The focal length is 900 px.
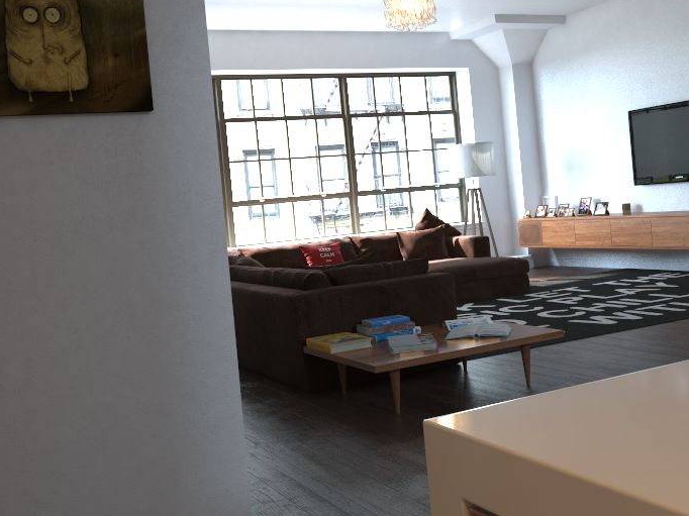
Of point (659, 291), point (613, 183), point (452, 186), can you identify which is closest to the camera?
point (659, 291)

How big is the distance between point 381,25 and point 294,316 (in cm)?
601

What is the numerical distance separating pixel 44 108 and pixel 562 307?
18.3ft

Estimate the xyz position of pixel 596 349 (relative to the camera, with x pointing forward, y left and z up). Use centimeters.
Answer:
(540, -153, -56)

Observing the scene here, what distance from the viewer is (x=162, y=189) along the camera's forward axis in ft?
8.47

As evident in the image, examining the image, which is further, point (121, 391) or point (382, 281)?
point (382, 281)

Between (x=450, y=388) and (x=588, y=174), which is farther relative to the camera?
(x=588, y=174)

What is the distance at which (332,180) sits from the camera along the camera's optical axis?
10.6 m

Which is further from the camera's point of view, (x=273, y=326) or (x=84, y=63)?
(x=273, y=326)

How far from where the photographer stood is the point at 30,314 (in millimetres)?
2442

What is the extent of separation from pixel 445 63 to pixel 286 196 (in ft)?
8.50

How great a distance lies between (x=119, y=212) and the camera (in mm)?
2532

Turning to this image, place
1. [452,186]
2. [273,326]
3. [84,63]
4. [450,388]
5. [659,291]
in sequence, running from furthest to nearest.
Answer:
[452,186] → [659,291] → [273,326] → [450,388] → [84,63]

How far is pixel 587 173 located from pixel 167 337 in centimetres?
852

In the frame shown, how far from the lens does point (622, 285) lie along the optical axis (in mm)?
8388

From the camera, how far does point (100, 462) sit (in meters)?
2.53

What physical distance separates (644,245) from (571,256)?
1797 mm

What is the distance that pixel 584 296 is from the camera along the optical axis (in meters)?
7.86

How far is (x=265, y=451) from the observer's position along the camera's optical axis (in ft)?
12.8

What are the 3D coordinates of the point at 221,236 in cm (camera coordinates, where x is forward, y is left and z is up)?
(266, 36, 6)

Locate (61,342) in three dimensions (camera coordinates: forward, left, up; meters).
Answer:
(2.48, 0.76, -0.23)

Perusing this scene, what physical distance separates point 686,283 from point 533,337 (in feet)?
13.8

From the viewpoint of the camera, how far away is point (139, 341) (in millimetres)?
2566
